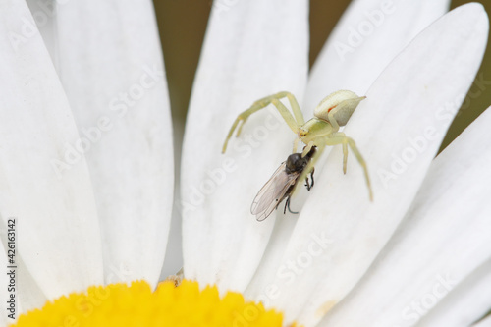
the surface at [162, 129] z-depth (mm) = 78
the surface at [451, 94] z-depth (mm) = 70
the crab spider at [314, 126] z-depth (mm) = 74
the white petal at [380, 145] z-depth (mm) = 72
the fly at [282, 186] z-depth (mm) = 74
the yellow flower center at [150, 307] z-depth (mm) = 73
